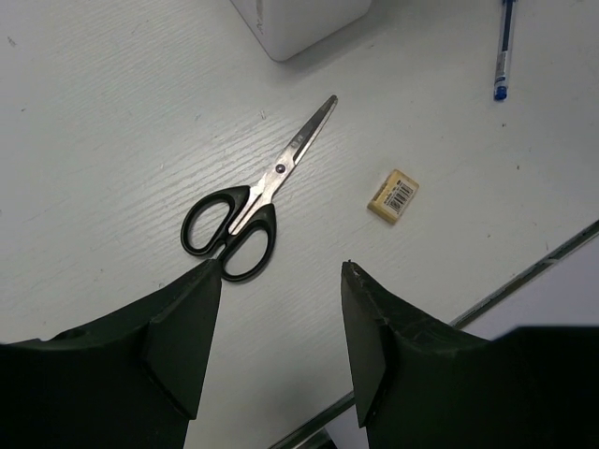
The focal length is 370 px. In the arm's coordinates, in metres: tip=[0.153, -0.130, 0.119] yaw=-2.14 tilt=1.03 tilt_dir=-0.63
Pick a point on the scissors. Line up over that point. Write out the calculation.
Scissors: at (250, 214)
Going straight down, the gripper lands at: (270, 274)
Error right in the picture: about -0.015 m
Error up in the picture: about 0.042 m
Picture right, in the arm's axes = (cos(yaw), sin(yaw)) = (cos(-2.14), sin(-2.14)) = (-0.539, -0.842)
Picture up, in the arm's axes = (-sin(yaw), cos(yaw)) = (0.842, -0.539)
Move = error right * picture right + error up * picture up = -0.015 * (-0.539, -0.842) + 0.042 * (0.842, -0.539) = (0.043, -0.010) m
Goal = tip + move = (0.153, -0.130) + (0.043, -0.010) = (0.196, -0.140) m
Distance to move = sqrt(0.043^2 + (-0.010)^2) = 0.044 m
Already lined up (within 0.02 m)? 0.044 >= 0.02, so no
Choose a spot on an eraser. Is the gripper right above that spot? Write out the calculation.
Eraser: at (398, 191)
Going straight down, the gripper lands at: (270, 274)
Error right in the picture: about 0.089 m
Error up in the picture: about 0.058 m
Picture right, in the arm's axes = (cos(yaw), sin(yaw)) = (cos(-2.14), sin(-2.14)) = (-0.539, -0.842)
Picture up, in the arm's axes = (-sin(yaw), cos(yaw)) = (0.842, -0.539)
Move = error right * picture right + error up * picture up = 0.089 * (-0.539, -0.842) + 0.058 * (0.842, -0.539) = (0.001, -0.106) m
Goal = tip + move = (0.153, -0.130) + (0.001, -0.106) = (0.154, -0.236) m
Distance to move = sqrt(0.001^2 + (-0.106)^2) = 0.106 m
Lined up (within 0.02 m)? 0.106 >= 0.02, so no
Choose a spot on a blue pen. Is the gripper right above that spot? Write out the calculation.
Blue pen: at (504, 58)
Going straight down, the gripper lands at: (270, 274)
Error right in the picture: about 0.182 m
Error up in the picture: about 0.169 m
Picture right, in the arm's axes = (cos(yaw), sin(yaw)) = (cos(-2.14), sin(-2.14)) = (-0.539, -0.842)
Picture up, in the arm's axes = (-sin(yaw), cos(yaw)) = (0.842, -0.539)
Move = error right * picture right + error up * picture up = 0.182 * (-0.539, -0.842) + 0.169 * (0.842, -0.539) = (0.044, -0.244) m
Goal = tip + move = (0.153, -0.130) + (0.044, -0.244) = (0.197, -0.374) m
Distance to move = sqrt(0.044^2 + (-0.244)^2) = 0.248 m
Lined up (within 0.02 m)? 0.248 >= 0.02, so no
